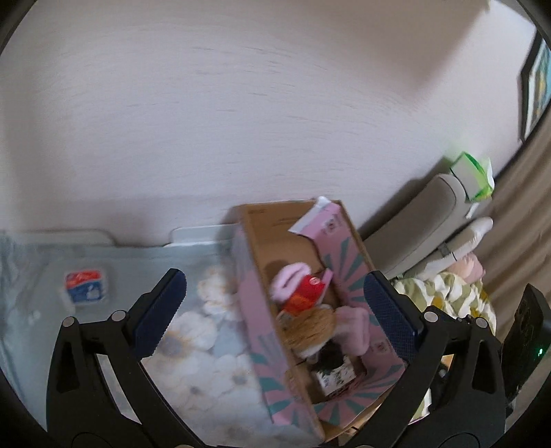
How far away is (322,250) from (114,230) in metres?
0.345

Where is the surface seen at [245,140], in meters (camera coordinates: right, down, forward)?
(-0.030, -0.084, 0.207)

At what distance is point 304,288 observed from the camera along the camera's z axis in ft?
1.036

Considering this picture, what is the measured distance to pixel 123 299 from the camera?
0.228m

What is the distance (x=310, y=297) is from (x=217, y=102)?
0.936 ft

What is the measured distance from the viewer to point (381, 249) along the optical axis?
490 mm

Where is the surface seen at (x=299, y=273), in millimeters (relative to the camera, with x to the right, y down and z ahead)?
(40, 81, 328)

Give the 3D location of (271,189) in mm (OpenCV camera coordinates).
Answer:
(-4, -43, 283)

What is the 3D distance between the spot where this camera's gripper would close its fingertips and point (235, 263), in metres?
0.192

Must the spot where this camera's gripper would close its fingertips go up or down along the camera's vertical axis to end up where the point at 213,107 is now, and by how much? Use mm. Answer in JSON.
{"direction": "up", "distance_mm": 137}

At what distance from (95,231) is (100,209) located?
0.051 meters

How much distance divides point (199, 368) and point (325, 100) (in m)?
0.352

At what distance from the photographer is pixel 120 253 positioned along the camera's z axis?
0.861 feet

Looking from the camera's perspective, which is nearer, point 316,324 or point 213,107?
point 213,107

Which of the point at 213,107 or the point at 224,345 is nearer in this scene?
the point at 213,107

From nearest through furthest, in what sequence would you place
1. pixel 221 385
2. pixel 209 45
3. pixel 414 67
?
pixel 209 45 → pixel 414 67 → pixel 221 385

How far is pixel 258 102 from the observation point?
17.5cm

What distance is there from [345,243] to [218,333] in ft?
0.774

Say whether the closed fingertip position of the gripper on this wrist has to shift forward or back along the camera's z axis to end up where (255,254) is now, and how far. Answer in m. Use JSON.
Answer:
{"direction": "forward", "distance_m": 0.118}

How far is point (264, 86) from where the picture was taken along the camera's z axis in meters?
0.162

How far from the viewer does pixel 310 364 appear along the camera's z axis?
273 millimetres

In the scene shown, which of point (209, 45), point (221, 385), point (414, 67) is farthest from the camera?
point (221, 385)

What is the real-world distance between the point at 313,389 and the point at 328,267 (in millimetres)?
213

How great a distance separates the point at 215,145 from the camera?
0.657 ft

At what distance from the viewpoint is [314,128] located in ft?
0.719

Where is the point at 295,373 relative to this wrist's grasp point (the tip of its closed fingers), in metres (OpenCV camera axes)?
(0.023, 0.124, 0.050)

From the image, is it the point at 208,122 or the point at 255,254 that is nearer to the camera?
the point at 208,122
